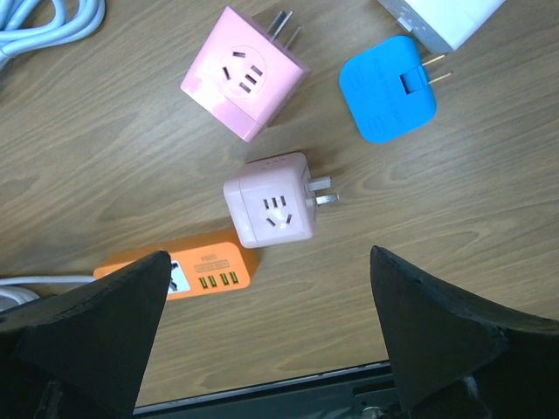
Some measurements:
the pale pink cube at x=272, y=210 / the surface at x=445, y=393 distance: 7.0 inches.
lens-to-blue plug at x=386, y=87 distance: 9.5 inches.
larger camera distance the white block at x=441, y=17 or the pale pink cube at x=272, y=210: The pale pink cube.
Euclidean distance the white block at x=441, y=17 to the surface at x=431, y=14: 0.2 inches.
